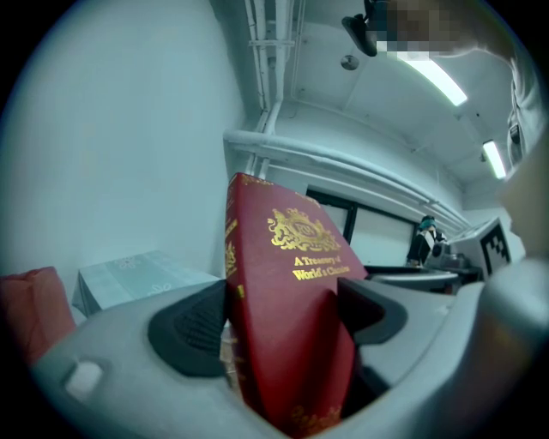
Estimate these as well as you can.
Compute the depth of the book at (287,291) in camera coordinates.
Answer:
8.3cm
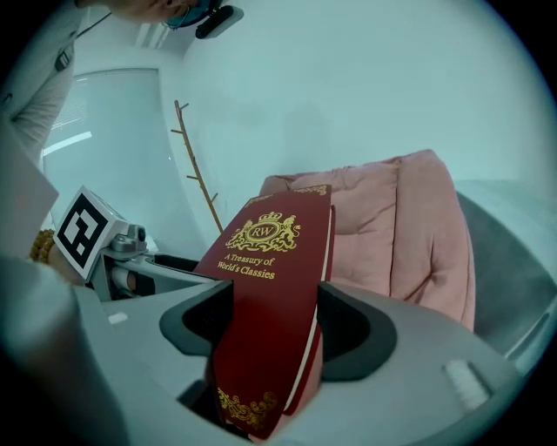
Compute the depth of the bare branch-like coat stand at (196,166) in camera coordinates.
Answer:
93.3cm
